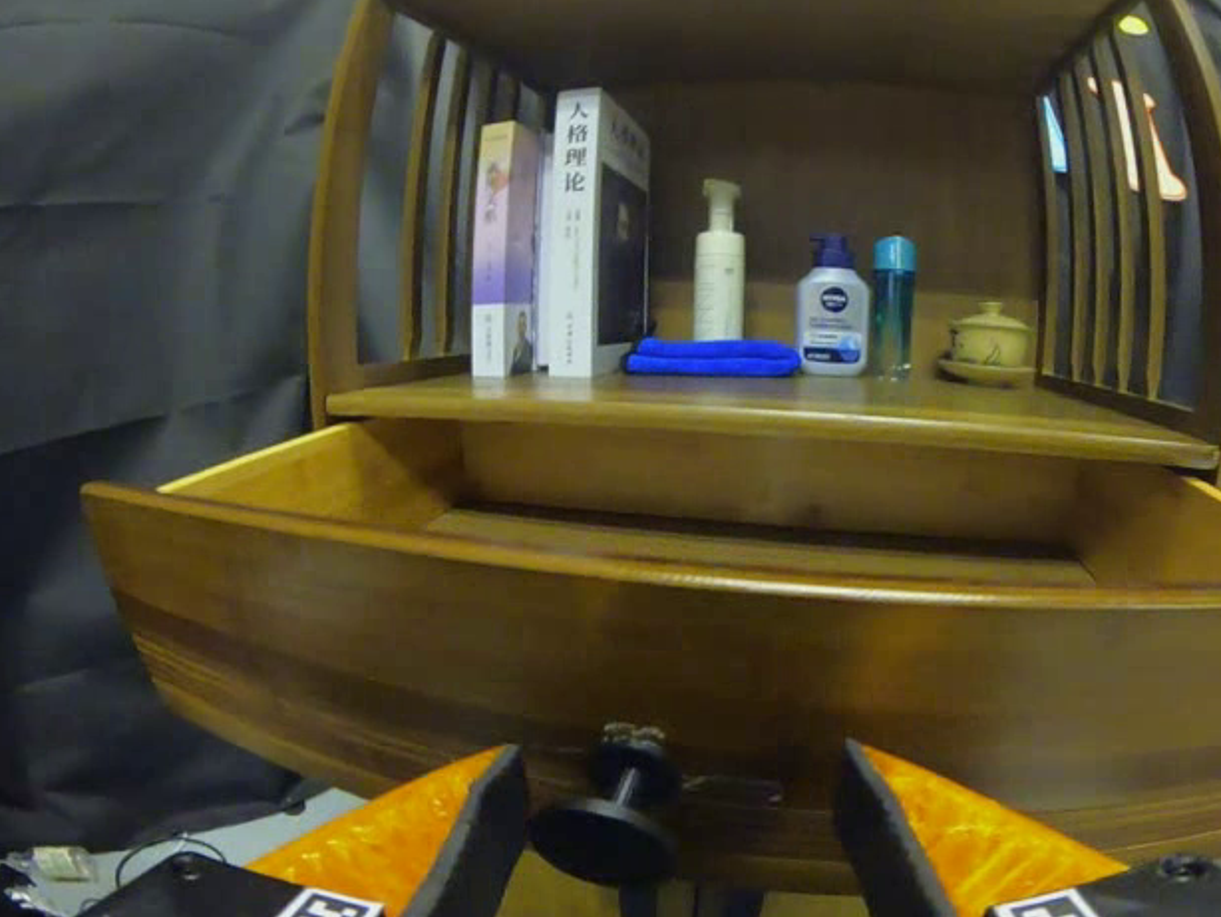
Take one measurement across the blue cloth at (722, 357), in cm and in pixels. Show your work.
Real size ~ 13.3 cm
Edges: (629, 356), (798, 359)
Apparent size = sqrt((798 - 629)**2 + (359 - 356)**2) = 169 px
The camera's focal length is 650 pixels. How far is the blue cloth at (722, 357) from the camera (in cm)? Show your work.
Depth = focal length * real size / apparent size = 650 * 13.3 / 169 = 51.2 cm
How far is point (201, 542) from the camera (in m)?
0.180
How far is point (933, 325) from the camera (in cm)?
60.7
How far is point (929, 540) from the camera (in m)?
0.464
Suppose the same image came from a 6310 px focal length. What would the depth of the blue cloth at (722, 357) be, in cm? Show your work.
Depth = focal length * real size / apparent size = 6310 * 13.3 / 169 = 496.6 cm
